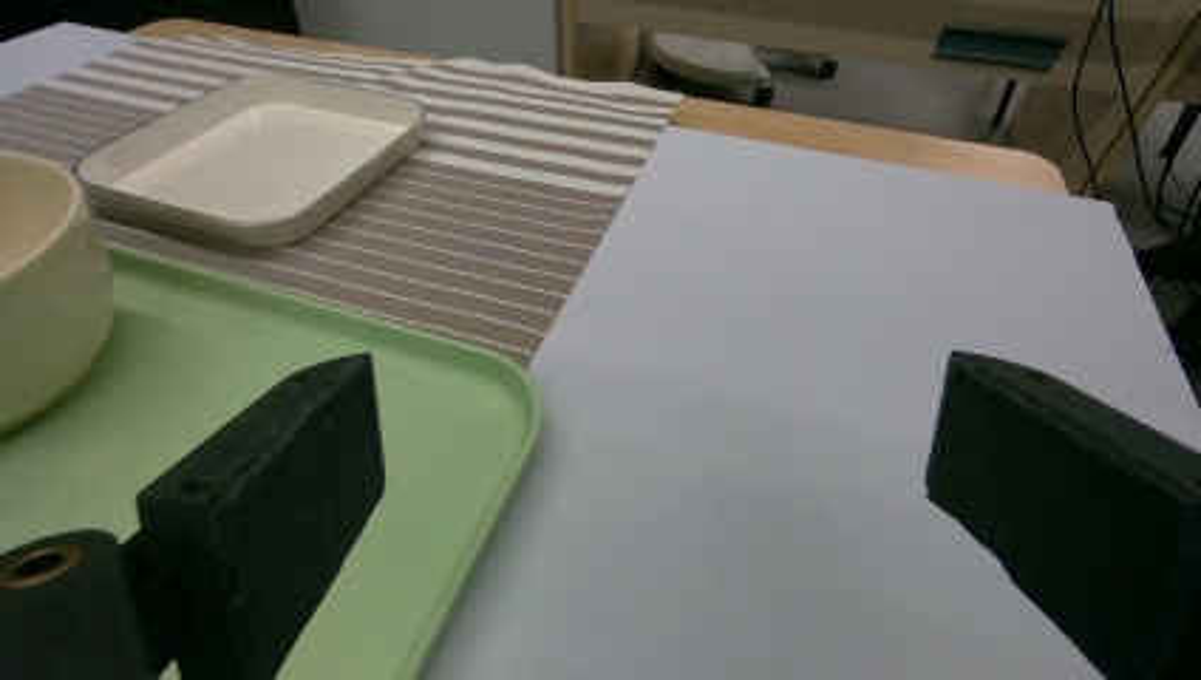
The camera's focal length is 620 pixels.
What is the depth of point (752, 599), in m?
0.188
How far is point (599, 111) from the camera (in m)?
0.418
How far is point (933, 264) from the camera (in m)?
0.305
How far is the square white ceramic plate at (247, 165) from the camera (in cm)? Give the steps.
Actual span ~ 16.5 cm
Edge pixels: (136, 225), (395, 96)
Span in the image = sqrt((395 - 136)**2 + (225 - 96)**2) = 289 px
Distance from the camera = focal length * actual span / span in the image = 620 * 16.5 / 289 = 35.4 cm
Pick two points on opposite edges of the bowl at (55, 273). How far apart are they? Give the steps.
Actual span ~ 8.8 cm
Edge pixels: (56, 165), (56, 400)
Span in the image = 400 - 165 = 235 px
